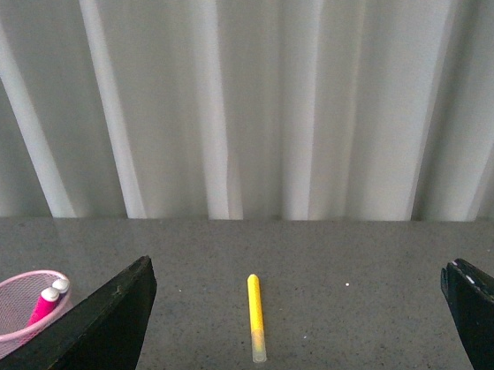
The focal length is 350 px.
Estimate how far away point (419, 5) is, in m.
0.490
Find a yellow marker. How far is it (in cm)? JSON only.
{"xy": [257, 326], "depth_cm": 43.4}
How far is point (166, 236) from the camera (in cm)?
62.1
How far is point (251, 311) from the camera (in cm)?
45.5
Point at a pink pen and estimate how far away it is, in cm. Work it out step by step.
Location: (47, 300)
Endpoints: (37, 320), (54, 288)
Size in the image = √((54 − 37)² + (320 − 288)²) = 36 px
Physical size ≈ 3.7 cm
Depth = focal length × physical size / size in the image = 350 × 3.7 / 36 = 36.0 cm
